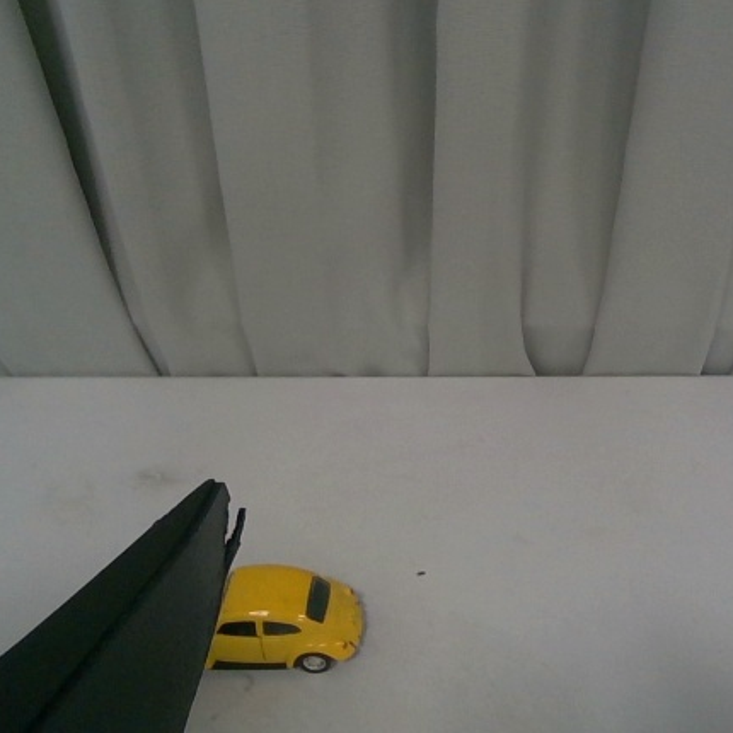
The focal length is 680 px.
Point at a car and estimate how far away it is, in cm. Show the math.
Pixel: (294, 617)
Edge pixels: (284, 666), (288, 566)
Apparent span = sqrt((288 - 284)**2 + (666 - 566)**2) = 100 px
Real span ~ 5.1 cm
Distance from the camera = focal length * real span / apparent span = 680 * 5.1 / 100 = 34.7 cm
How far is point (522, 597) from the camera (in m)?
0.395
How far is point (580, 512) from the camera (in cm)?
45.3
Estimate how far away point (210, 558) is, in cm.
9.2
